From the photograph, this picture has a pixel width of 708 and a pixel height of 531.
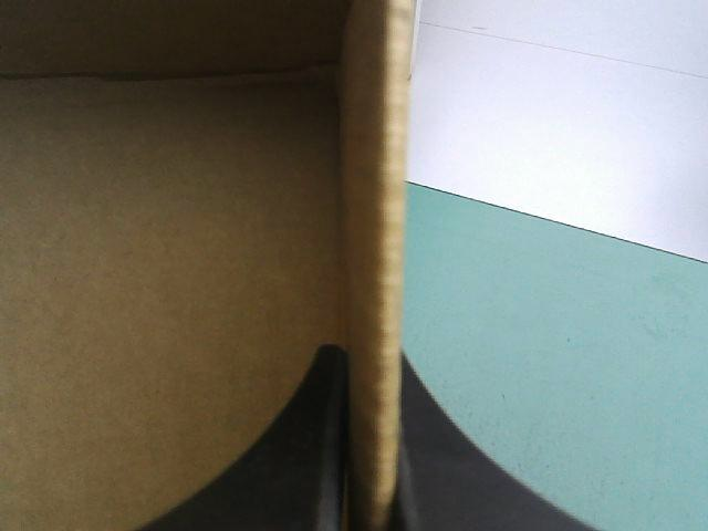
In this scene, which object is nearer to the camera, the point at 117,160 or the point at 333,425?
the point at 333,425

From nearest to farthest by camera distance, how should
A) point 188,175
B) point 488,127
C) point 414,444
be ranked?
point 414,444
point 188,175
point 488,127

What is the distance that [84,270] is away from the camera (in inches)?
6.99

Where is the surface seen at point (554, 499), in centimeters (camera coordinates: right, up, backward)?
(15.7, -20.2, -42.9)

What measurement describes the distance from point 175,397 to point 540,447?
1.205 feet

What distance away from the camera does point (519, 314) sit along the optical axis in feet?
1.743

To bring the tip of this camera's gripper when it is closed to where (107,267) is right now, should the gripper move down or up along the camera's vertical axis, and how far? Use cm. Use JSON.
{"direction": "up", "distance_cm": 2.3}

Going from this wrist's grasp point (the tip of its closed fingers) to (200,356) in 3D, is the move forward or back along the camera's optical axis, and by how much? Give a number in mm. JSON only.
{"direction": "forward", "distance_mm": 56}

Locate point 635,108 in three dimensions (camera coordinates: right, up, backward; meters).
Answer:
(0.517, 0.240, -1.011)

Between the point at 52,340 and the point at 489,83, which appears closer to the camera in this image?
the point at 52,340

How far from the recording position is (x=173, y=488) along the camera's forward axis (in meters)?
0.179

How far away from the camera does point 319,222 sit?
178 mm

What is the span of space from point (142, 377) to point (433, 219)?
459 millimetres

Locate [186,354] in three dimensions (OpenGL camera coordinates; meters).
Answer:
(-0.054, -0.037, -0.178)

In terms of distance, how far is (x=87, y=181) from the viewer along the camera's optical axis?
0.583 ft

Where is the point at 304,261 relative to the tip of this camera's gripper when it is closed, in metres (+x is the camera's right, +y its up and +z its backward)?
(-0.017, 0.025, -0.055)

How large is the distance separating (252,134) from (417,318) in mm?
376

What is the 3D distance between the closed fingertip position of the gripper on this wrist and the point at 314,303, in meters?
0.059

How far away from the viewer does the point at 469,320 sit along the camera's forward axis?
1.723 feet

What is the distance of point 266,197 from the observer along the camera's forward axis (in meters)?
0.178

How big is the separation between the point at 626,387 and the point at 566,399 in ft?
0.186

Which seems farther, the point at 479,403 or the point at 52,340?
the point at 479,403

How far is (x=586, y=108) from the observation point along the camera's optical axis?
3.303 feet

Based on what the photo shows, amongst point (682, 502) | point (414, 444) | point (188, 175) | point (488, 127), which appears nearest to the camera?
point (414, 444)

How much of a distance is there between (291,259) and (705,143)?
3.364 feet

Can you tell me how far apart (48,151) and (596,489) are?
1.472 ft

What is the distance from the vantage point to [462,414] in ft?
1.537
